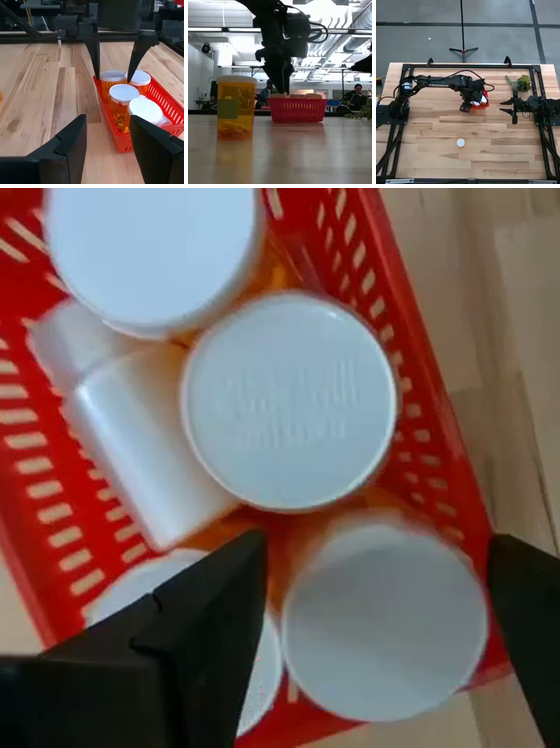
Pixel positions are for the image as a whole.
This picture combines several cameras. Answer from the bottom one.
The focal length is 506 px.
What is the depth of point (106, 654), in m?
0.058
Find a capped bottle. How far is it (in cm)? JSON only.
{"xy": [381, 619], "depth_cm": 11.0}
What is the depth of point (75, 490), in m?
0.141
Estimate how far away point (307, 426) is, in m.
0.106
